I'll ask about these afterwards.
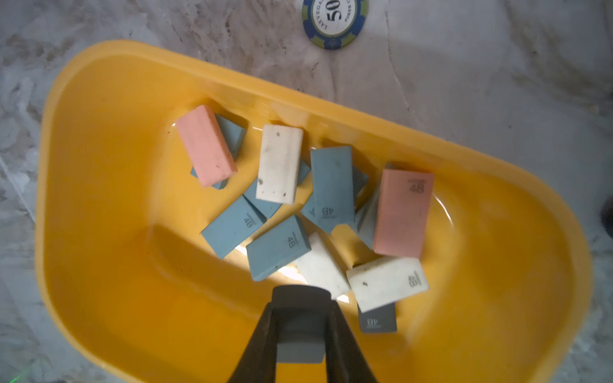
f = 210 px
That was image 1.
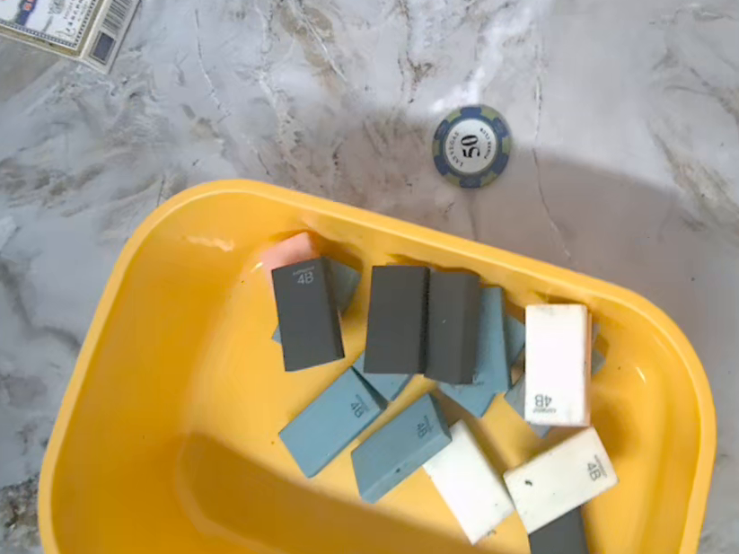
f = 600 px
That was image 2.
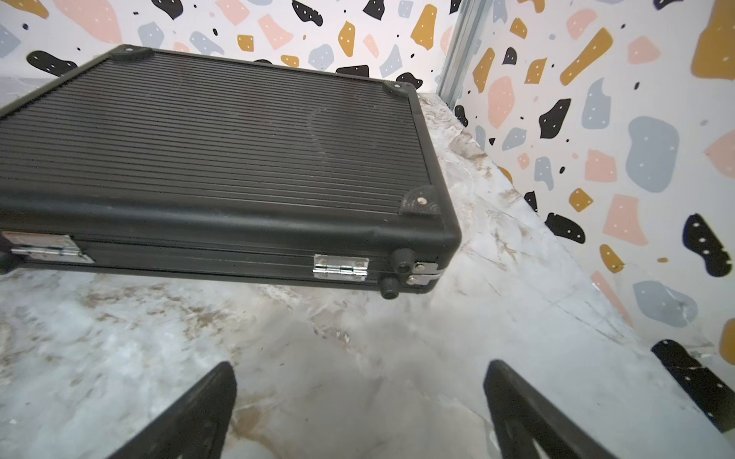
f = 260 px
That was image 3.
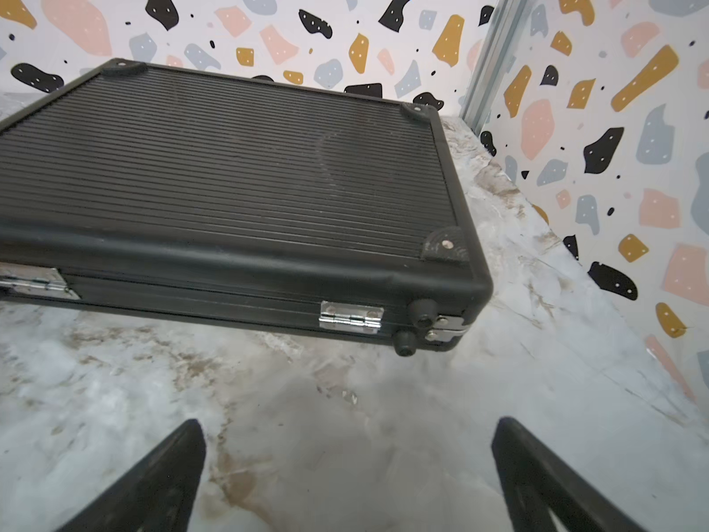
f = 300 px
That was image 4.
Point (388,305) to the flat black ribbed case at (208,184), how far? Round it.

12 centimeters

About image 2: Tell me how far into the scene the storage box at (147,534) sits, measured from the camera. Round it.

30 centimeters

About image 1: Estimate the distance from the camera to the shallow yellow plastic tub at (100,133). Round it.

12 centimeters

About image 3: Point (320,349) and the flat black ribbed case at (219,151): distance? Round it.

13 centimeters

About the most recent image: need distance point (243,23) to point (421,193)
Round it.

33 centimeters

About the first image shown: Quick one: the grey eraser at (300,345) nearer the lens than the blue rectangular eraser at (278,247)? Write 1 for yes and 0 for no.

1

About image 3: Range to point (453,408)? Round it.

15 centimeters

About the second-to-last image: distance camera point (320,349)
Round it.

16 centimeters

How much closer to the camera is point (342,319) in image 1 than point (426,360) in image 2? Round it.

19 centimeters

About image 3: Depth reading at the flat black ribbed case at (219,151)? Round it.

16 centimeters

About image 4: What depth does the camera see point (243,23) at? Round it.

35 centimeters

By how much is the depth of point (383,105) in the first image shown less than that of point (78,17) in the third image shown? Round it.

17 centimeters

